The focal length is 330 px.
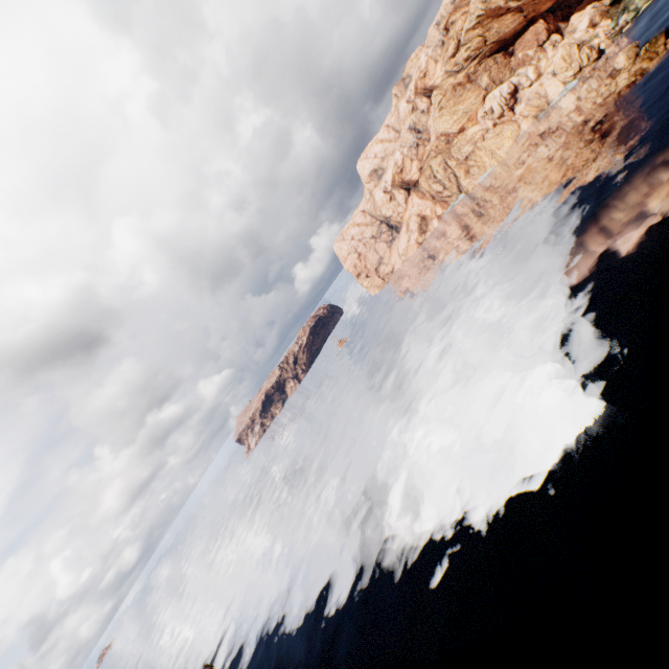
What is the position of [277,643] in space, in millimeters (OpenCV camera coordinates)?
(-8643, 46864, 50750)

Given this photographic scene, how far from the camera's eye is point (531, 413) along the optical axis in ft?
115

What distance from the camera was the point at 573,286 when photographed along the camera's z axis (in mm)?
41000

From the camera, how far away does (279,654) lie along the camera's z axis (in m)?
48.5

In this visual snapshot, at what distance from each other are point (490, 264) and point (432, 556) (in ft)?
167

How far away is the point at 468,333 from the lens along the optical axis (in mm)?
56156

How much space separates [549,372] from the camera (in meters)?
36.3

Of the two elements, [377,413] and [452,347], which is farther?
[377,413]

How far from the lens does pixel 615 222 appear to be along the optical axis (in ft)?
136

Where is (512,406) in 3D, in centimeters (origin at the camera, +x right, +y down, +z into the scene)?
(2023, 813, 3797)

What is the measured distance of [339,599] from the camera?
4428 centimetres

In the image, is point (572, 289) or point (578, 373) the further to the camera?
point (572, 289)

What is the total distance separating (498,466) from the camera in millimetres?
34781

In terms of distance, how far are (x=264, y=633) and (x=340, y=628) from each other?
2369cm

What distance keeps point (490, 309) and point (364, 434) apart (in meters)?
34.3

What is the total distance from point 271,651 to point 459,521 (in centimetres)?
3997

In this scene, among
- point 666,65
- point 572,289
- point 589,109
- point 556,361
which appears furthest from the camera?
point 589,109

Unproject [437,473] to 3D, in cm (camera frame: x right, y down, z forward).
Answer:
(1303, 1753, 4234)

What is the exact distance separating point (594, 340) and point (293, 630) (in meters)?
55.9

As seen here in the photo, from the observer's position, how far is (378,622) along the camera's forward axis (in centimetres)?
3619

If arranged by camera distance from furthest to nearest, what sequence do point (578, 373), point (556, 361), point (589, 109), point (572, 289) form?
point (589, 109) → point (572, 289) → point (556, 361) → point (578, 373)

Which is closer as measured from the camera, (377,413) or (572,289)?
(572,289)

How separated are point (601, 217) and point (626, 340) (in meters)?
22.5
